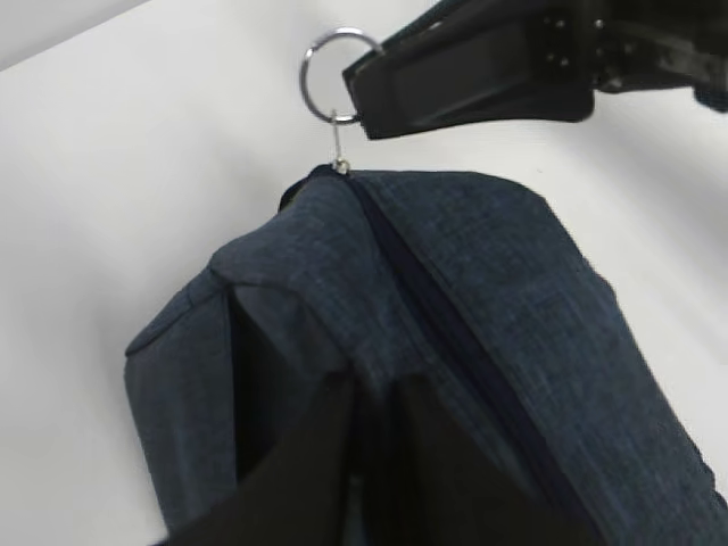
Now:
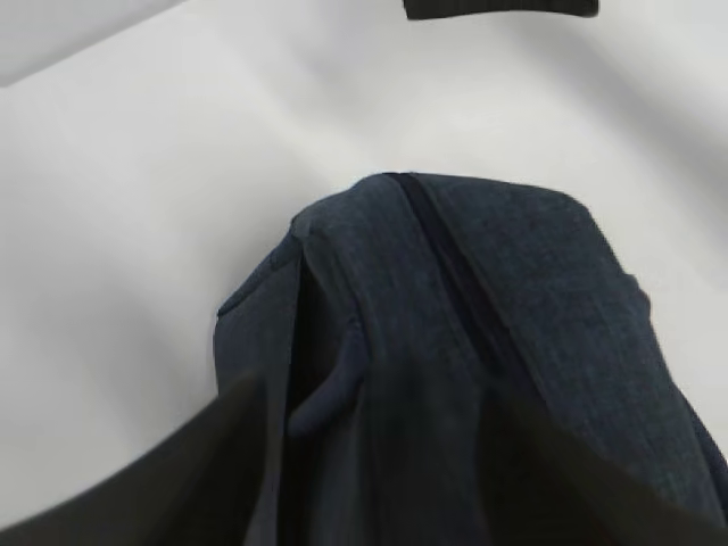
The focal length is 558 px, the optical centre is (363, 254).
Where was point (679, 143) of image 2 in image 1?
[627, 152]
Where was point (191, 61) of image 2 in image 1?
[130, 81]
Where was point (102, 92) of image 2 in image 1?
[38, 114]
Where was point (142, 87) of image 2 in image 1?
[79, 107]
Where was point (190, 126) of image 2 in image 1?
[128, 147]
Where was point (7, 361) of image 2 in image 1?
out of view
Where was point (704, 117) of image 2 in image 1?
[652, 125]
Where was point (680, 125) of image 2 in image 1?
[628, 134]
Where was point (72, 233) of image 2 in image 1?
[4, 259]
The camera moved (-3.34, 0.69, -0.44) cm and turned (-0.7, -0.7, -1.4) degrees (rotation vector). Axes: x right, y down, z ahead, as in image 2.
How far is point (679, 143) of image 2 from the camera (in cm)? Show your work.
In image 1: (627, 152)
Lens distortion: small
Without the rotation = (627, 152) rotated by (0.7, 0.7, 1.4) degrees = (639, 151)
Disparity in x = 639 - 679 = -40 px
Pixels from centre = 639 - 363 = 276 px
Depth = (focal length × move right - pixels from centre × move ahead) / disparity = (558 × (-3.34) - 276 × (-0.44)) / (-40) = (-1863.72 - (-121.44)) / (-40) = -1742.28 / (-40) = 43.6 cm
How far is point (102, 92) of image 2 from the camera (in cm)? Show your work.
In image 1: (38, 114)
Lens distortion: small
Without the rotation = (38, 114) rotated by (0.7, 0.7, 1.4) degrees = (50, 100)
Disparity in x = 50 - 102 = -52 px
Pixels from centre = 50 - 363 = -313 px
Depth = (focal length × move right - pixels from centre × move ahead) / disparity = (558 × (-3.34) - (-313) × (-0.44)) / (-52) = (-1863.72 - 137.72) / (-52) = -2001.44 / (-52) = 38.5 cm
